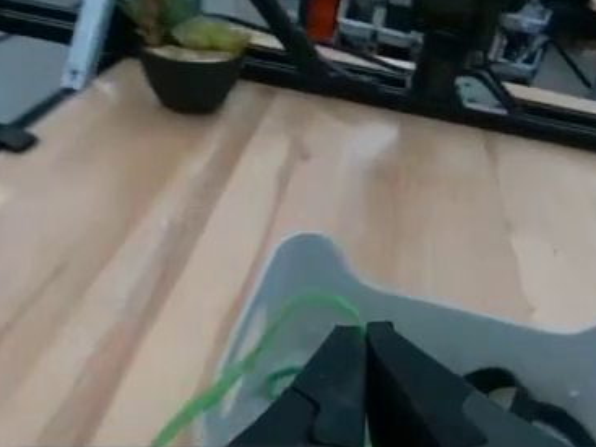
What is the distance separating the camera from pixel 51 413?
24.4 centimetres

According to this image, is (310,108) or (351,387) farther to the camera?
(310,108)

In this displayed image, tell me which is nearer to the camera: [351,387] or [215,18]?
[351,387]

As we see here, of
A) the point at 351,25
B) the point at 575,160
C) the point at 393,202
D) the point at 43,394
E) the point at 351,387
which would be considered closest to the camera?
the point at 351,387

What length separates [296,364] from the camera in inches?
10.92

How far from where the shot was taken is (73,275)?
32.1 cm

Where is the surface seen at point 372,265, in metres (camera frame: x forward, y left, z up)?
(0.369, -0.053, -0.030)

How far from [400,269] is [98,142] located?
274mm

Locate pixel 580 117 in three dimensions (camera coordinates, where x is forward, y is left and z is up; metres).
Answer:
(0.618, -0.334, 0.124)

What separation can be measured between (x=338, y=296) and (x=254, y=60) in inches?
16.18

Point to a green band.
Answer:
[247, 361]

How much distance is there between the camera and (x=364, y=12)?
2.023m

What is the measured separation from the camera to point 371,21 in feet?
6.601

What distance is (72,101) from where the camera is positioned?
0.506 metres

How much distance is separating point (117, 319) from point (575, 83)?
10.656ft

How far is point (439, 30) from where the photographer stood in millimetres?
559

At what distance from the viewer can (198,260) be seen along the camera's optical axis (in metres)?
0.348

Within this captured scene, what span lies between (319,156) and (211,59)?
0.428 ft
